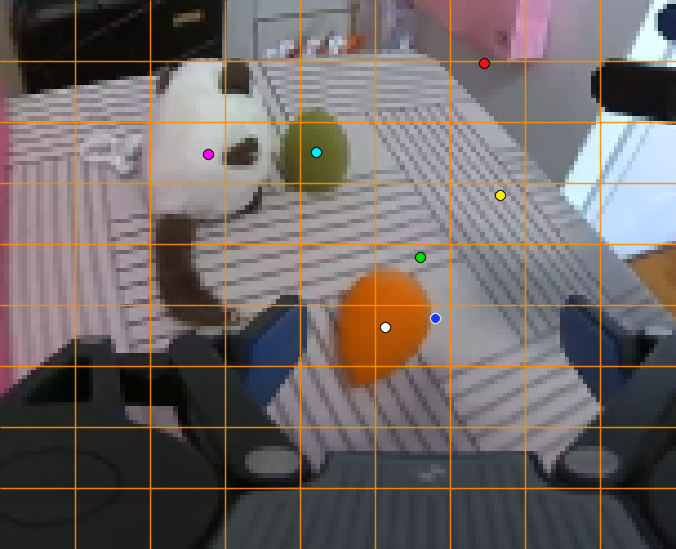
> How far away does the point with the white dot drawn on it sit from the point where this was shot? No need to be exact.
About 228 millimetres.
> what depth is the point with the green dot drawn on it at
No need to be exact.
About 293 millimetres.
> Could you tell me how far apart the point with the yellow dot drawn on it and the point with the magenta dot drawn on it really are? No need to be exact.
About 188 millimetres.
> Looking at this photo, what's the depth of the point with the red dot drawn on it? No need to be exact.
About 943 millimetres.
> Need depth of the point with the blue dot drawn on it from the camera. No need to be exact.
About 269 millimetres.
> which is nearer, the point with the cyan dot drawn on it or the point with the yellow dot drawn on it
The point with the cyan dot drawn on it.
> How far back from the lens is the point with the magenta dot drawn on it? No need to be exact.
About 245 millimetres.
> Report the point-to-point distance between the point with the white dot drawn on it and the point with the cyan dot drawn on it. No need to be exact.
About 111 millimetres.
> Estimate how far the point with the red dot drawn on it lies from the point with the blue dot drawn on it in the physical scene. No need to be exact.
About 825 millimetres.
